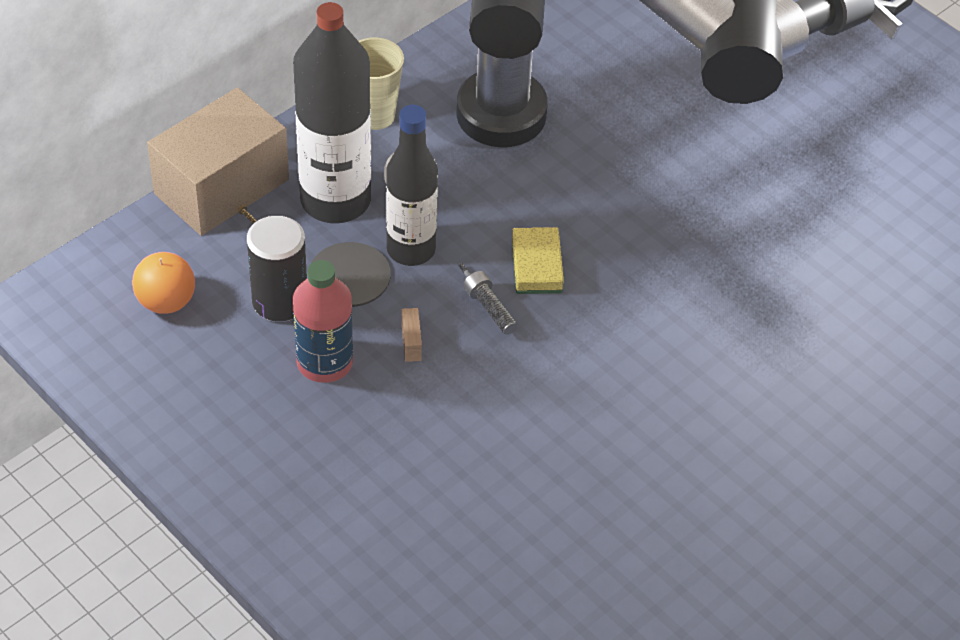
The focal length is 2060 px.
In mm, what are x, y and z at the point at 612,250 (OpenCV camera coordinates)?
(162, -85, 2511)

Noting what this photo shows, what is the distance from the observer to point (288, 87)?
127.23 inches

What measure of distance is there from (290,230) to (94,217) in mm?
821

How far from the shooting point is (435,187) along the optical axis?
7.881ft

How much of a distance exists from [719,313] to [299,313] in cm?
51.4

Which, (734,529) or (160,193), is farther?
(160,193)

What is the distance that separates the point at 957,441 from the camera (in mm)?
2351

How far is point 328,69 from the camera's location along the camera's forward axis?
7.651 feet

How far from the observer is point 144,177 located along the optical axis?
3.114 metres

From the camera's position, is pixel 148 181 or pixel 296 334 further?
pixel 148 181

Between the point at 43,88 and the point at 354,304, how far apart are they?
2.197ft

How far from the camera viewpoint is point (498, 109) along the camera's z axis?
2588mm

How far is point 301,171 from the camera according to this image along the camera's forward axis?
2484 millimetres

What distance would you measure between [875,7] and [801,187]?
12.86 inches

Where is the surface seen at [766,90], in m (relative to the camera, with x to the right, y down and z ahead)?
(0.311, -0.249, 2.231)

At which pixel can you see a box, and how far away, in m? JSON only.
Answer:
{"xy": [218, 160], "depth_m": 2.454}

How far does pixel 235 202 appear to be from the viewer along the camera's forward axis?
2511 millimetres

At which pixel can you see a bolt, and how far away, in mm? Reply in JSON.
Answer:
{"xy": [489, 300], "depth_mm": 2426}

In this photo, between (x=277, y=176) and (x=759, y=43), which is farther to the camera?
(x=277, y=176)
